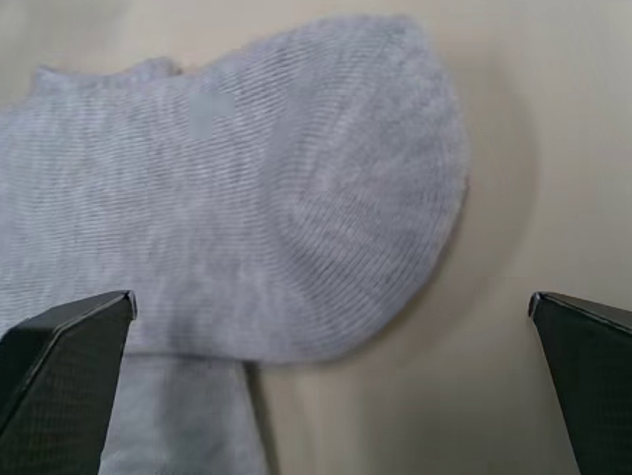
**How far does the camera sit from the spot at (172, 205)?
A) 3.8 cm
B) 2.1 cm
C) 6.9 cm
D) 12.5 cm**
D) 12.5 cm

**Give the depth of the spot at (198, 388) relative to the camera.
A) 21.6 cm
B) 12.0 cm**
B) 12.0 cm

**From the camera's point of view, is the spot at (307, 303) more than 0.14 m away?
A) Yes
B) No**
B) No

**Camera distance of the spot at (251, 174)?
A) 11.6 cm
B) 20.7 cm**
A) 11.6 cm

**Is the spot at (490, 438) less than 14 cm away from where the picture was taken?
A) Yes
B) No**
A) Yes

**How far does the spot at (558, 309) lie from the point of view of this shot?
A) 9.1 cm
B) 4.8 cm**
A) 9.1 cm

